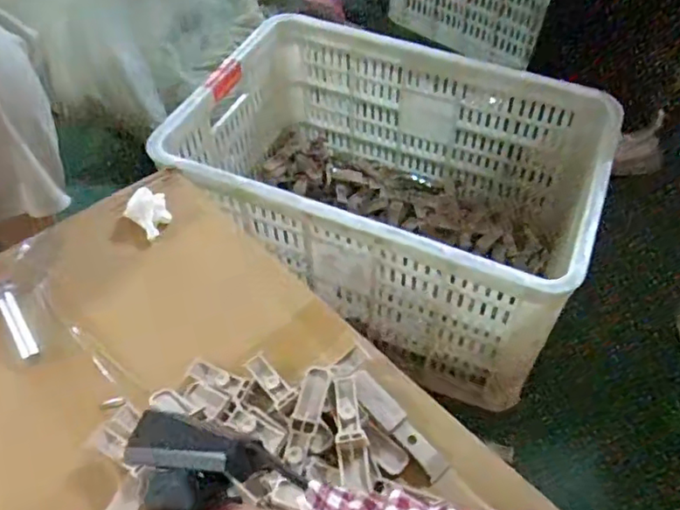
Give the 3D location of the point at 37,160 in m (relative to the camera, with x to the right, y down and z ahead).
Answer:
(-0.317, -0.099, 0.640)

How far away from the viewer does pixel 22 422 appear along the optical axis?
19.15 inches

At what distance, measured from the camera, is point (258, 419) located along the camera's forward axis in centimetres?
46.3

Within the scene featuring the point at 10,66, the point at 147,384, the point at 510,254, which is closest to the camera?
the point at 147,384

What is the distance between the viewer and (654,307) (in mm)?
878

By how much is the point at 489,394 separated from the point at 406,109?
43.3 centimetres

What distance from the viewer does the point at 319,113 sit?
0.996 m

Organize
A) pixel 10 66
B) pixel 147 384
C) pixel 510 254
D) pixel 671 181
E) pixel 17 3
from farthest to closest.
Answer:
pixel 17 3, pixel 510 254, pixel 671 181, pixel 10 66, pixel 147 384

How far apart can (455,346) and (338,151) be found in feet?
1.377

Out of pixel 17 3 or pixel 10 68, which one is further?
pixel 17 3

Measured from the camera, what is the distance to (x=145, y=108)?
1.078 meters

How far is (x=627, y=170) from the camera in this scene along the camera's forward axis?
921 millimetres

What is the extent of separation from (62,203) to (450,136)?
1.765 ft

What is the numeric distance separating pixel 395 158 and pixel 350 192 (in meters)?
0.091

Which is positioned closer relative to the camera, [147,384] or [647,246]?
[147,384]

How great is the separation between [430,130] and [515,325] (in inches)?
14.53

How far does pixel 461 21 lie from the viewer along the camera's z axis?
1.230 meters

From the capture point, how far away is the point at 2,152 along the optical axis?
626 mm

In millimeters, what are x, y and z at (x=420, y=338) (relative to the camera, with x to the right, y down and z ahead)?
(105, 108, 772)

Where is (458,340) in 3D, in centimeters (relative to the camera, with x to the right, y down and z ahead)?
(14.7, 10.6, 73.6)

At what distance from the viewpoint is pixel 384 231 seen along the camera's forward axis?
0.648 m

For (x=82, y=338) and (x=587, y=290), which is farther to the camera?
(x=587, y=290)

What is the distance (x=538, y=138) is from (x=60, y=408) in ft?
2.176
